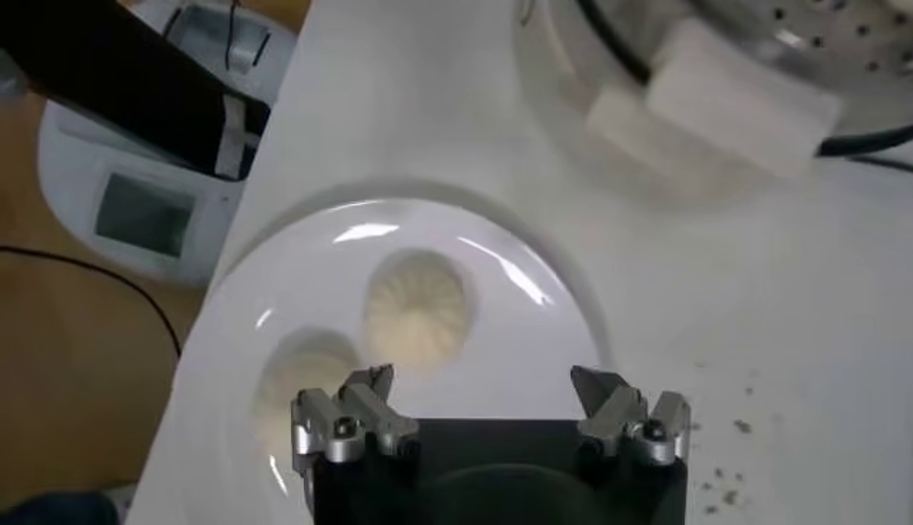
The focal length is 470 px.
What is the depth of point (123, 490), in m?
1.015
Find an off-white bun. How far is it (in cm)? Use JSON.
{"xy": [417, 320], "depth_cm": 36.8}
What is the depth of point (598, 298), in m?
0.389
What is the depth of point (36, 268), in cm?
108.8
